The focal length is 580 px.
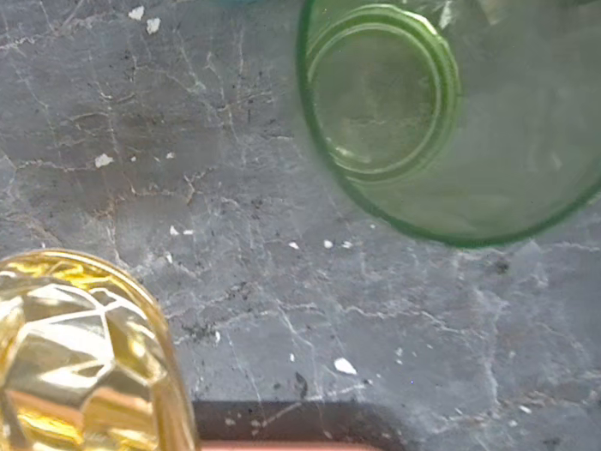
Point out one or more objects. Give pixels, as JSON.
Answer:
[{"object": "short amber glass", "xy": [51, 363]}]

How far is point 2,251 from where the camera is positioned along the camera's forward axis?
0.693 feet

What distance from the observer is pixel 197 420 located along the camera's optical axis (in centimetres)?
22.9

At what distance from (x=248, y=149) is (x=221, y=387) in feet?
0.294

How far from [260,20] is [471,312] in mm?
137

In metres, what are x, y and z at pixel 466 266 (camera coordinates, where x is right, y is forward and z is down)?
(0.063, 0.242, 0.015)

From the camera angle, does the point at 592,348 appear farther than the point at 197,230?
Yes

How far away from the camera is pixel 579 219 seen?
247 millimetres

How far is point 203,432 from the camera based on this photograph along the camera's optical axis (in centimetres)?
23.0

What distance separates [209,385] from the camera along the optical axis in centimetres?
22.9

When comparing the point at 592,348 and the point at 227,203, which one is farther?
the point at 592,348

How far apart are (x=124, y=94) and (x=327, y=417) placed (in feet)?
0.476

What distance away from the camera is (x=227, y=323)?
0.228 m

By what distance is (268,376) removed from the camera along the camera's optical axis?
0.233 metres

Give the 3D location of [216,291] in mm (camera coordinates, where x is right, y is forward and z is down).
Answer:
(-35, 226, 25)

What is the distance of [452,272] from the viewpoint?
0.241 meters

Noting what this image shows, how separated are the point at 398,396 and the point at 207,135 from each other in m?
0.125
